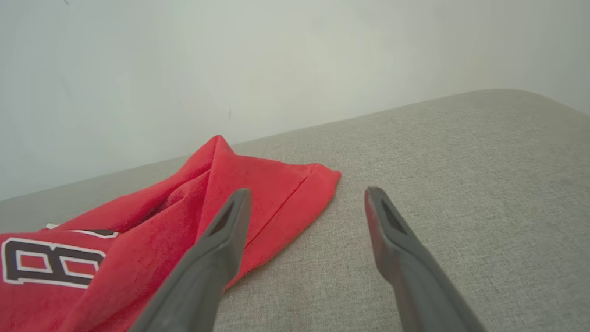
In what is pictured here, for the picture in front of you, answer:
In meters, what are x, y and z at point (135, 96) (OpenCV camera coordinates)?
(-0.293, -0.127, 0.560)

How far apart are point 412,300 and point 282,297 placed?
126mm

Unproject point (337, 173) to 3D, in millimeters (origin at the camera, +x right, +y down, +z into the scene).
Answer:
(39, 7, 264)

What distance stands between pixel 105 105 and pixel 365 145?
19.99 inches

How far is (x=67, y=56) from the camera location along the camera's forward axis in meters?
0.533

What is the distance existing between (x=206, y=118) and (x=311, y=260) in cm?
45.2

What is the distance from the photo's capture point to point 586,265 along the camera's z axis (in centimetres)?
14.3

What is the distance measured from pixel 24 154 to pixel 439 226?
2.550ft

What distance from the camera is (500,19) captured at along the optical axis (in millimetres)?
487

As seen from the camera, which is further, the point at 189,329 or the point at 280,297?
the point at 280,297

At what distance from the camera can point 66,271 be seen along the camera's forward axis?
0.171 m

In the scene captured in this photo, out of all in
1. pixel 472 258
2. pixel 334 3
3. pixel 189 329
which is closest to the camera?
pixel 189 329

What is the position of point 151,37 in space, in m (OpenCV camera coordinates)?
(-0.241, -0.216, 0.518)

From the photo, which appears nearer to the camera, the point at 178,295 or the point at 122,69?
the point at 178,295

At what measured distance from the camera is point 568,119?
0.919 ft

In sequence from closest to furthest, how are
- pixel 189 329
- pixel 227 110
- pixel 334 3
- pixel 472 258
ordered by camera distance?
1. pixel 189 329
2. pixel 472 258
3. pixel 334 3
4. pixel 227 110

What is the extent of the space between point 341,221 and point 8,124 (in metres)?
0.708

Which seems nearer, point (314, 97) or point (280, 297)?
point (280, 297)

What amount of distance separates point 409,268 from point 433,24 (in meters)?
0.546

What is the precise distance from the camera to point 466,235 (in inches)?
7.05

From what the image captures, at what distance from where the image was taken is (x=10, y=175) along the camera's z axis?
24.88 inches

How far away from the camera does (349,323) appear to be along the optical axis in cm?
15.0

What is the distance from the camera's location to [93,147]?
604mm
